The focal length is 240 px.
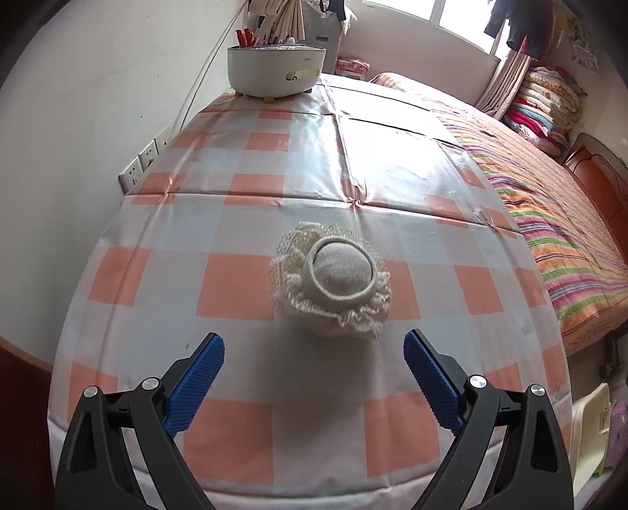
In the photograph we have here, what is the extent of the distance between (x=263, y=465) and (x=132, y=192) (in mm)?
288

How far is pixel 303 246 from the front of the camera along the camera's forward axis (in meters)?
0.147

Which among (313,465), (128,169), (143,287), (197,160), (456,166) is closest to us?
(313,465)

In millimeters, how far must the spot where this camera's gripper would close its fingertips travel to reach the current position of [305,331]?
29

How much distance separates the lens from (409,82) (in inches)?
32.83

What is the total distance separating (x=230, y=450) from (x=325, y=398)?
6.9cm

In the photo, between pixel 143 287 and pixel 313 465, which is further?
pixel 143 287

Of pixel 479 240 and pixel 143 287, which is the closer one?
pixel 143 287

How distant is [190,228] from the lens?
0.629 ft

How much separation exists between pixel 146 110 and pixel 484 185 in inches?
30.24

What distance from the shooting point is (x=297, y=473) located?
10.3cm

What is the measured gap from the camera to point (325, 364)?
0.146m

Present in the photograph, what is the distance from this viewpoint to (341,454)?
0.113 m

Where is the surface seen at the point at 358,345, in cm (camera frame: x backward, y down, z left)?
(-15.6, 5.4, -3.1)

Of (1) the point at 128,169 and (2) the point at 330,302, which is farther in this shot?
(1) the point at 128,169

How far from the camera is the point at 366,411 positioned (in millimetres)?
131

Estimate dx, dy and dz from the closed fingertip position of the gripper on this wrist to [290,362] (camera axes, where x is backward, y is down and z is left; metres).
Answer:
(-0.014, 0.026, 0.015)

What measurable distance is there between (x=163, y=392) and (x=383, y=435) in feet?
0.427

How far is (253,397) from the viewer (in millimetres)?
128

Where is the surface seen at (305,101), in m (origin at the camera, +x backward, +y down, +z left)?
(-0.406, -0.335, 0.016)

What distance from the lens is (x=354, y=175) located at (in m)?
0.267

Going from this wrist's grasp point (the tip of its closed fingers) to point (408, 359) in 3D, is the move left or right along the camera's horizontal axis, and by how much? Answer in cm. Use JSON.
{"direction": "right", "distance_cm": 4.6}

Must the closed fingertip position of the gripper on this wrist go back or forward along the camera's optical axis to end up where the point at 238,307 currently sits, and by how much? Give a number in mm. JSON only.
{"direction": "forward", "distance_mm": 30}

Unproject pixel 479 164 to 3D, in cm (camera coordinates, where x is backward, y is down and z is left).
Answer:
(-41.4, -23.1, -37.4)

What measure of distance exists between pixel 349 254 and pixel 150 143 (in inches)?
25.00

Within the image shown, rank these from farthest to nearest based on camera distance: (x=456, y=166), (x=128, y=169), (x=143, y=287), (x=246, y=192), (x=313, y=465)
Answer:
(x=128, y=169)
(x=456, y=166)
(x=246, y=192)
(x=143, y=287)
(x=313, y=465)

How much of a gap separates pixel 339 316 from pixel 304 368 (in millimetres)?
45
